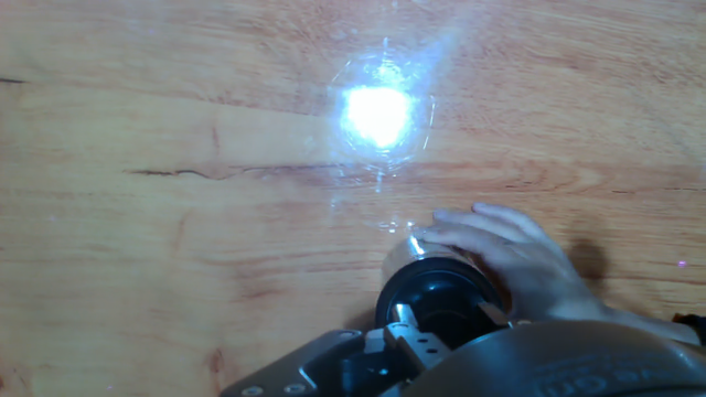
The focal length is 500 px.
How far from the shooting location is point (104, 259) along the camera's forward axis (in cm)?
37.8

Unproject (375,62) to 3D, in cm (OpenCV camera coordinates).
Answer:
(1.1, -10.0, 36.1)

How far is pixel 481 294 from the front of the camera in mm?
231

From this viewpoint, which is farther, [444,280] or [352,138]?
[352,138]

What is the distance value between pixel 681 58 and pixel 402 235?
0.756 ft

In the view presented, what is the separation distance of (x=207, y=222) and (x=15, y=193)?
15.0cm

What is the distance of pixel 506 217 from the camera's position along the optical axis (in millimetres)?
336

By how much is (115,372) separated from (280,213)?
17.5 centimetres

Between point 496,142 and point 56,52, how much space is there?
333 mm

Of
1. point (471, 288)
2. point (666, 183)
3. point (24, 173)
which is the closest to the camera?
point (471, 288)

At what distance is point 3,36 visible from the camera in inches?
14.84

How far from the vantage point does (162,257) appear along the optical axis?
375 mm

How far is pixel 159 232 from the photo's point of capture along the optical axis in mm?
375

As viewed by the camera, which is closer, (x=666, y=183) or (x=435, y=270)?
(x=435, y=270)

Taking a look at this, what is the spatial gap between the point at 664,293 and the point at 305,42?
31.4 centimetres

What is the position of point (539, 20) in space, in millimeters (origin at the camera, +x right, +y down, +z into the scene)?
(127, -127, 354)

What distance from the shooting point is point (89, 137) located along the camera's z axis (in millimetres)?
376

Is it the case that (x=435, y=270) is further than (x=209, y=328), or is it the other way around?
(x=209, y=328)

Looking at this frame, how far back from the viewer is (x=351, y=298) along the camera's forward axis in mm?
368

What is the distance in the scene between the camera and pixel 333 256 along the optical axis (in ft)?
1.207

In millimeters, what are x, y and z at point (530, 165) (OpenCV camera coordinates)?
(122, -25, 357)

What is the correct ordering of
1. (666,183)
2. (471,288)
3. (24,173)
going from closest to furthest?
1. (471,288)
2. (666,183)
3. (24,173)

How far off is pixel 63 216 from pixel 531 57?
1.195 feet
